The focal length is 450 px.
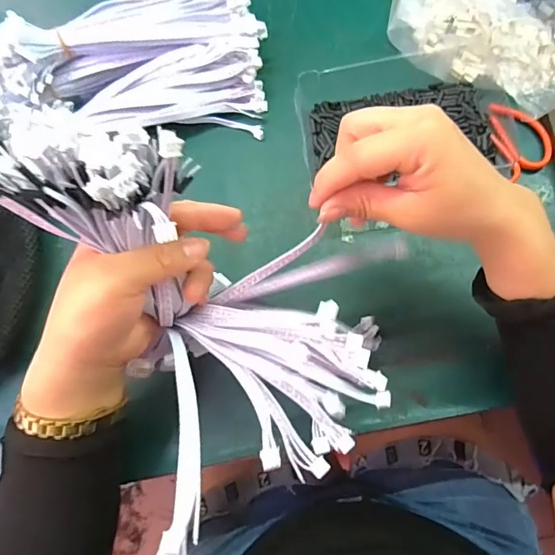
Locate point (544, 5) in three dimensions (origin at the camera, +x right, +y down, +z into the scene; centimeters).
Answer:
(27.0, -27.5, 40.6)

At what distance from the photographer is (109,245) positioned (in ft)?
0.852

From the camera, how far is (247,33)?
0.408m

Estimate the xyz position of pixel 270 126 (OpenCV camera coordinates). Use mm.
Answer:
(-3, -147, 431)

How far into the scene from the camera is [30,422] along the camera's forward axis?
11.53 inches

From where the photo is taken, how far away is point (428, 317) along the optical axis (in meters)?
0.372

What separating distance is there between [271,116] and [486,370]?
302 millimetres

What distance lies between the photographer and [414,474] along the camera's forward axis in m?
0.472

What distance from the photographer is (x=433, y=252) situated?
1.240 feet

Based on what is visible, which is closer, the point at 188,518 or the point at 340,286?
the point at 188,518

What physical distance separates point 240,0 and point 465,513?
1.777ft

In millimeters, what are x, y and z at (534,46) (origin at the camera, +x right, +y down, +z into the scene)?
(256, -230, 402)

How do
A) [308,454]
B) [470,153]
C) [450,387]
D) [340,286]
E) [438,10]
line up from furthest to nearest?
[438,10], [340,286], [450,387], [308,454], [470,153]

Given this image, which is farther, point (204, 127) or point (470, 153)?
point (204, 127)

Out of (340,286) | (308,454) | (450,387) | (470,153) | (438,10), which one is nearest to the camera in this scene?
(470,153)

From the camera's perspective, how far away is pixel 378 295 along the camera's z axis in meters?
0.384

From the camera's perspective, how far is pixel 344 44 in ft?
1.464

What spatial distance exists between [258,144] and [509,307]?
27.3 centimetres

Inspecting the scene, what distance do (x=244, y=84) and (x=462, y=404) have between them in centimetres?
34.7

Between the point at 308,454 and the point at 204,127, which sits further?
the point at 204,127

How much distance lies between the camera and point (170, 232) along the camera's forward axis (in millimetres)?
212

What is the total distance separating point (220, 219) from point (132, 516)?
44.12 inches

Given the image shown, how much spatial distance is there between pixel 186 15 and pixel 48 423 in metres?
0.350
